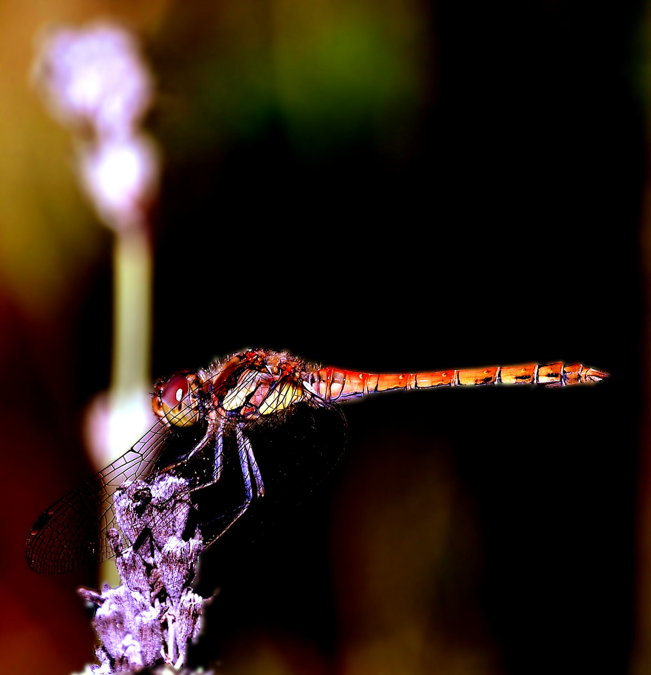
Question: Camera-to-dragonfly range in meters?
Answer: roughly 0.078 meters

